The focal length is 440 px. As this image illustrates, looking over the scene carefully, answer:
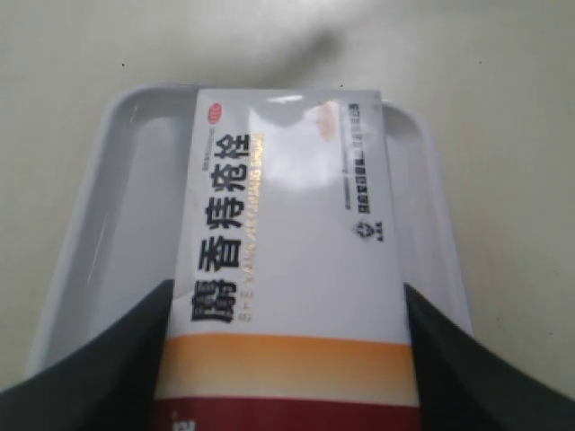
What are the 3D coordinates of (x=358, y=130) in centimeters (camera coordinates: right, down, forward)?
(1.9, -1.7, 11.6)

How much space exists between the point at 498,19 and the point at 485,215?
178 mm

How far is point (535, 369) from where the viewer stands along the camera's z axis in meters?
0.211

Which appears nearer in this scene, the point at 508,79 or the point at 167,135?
the point at 167,135

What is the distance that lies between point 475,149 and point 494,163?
0.014 metres

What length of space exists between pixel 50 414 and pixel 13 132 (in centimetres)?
24.3

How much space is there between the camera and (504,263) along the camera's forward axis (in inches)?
9.33

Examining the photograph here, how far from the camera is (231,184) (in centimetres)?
11.0

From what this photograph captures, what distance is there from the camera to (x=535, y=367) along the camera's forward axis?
21.1 centimetres

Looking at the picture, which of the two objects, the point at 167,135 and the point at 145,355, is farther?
the point at 167,135

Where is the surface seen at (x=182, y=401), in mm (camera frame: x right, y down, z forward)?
(-20, 40, 86)

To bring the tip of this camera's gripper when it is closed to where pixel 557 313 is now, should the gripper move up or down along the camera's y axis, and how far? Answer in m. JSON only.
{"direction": "down", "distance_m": 0.028}

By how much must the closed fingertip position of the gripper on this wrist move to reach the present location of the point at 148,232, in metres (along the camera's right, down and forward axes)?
(-0.073, -0.013, 0.111)

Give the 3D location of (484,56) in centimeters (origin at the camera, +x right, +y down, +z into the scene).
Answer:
(14.2, -10.0, 31.9)

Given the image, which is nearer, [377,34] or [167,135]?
[167,135]

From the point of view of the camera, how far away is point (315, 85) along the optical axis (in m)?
0.293

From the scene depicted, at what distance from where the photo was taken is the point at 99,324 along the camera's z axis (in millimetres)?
206

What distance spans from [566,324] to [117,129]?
0.261m

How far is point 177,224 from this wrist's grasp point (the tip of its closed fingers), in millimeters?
130

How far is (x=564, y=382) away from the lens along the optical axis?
20.8cm

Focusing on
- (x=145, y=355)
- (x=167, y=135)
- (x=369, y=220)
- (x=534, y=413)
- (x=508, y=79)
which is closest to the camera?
(x=534, y=413)

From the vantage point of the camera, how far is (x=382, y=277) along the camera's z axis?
101mm

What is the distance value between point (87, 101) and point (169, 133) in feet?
0.186

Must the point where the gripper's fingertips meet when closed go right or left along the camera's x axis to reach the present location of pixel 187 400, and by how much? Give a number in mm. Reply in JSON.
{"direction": "left", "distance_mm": 21}

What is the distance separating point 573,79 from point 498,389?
0.316 metres

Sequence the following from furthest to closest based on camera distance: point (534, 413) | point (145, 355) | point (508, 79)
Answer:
point (508, 79) > point (145, 355) > point (534, 413)

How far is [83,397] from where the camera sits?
6.5 centimetres
